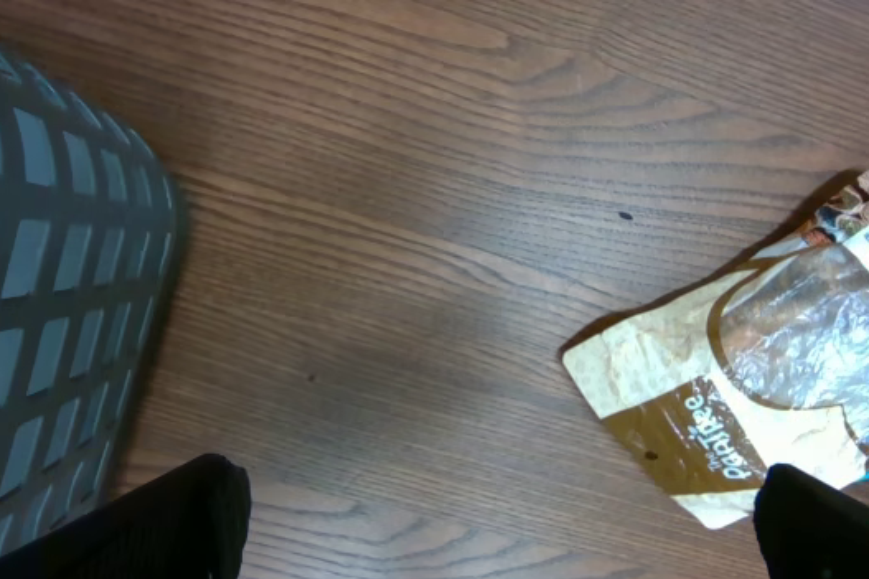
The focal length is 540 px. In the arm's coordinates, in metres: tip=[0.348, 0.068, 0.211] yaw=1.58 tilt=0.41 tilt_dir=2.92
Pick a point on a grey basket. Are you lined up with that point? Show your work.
Grey basket: at (76, 207)
Spot straight below the gripper: (458, 335)
Gap right in the image ≈ -0.135 m
Gap up in the image ≈ 0.058 m
Image right, in the arm's axes = (cos(yaw), sin(yaw)) = (cos(1.58), sin(1.58)) = (-0.009, 1.000)
Image up, in the arm's axes = (-sin(yaw), cos(yaw)) = (-1.000, -0.009)
Move = gap right × image right + gap up × image up = -0.135 × (-0.009, 1.000) + 0.058 × (-1.000, -0.009) = (-0.057, -0.136) m
Goal = tip + move = (0.348, 0.068) + (-0.057, -0.136) = (0.291, -0.068) m
Length of the move = √((-0.057)² + (-0.136)²) = 0.147 m
Lined up (within 0.02 m)? 0.147 ≥ 0.02, so no
